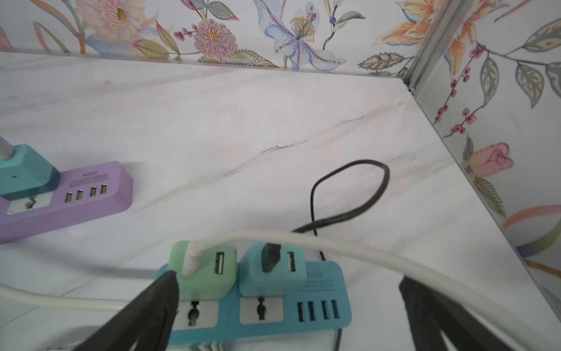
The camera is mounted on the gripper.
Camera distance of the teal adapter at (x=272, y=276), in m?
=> approximately 0.150 m
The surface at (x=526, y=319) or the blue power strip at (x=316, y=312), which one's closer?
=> the blue power strip at (x=316, y=312)
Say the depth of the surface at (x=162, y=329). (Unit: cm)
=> approximately 8.1 cm
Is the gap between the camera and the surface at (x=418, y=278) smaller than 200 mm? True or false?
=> true
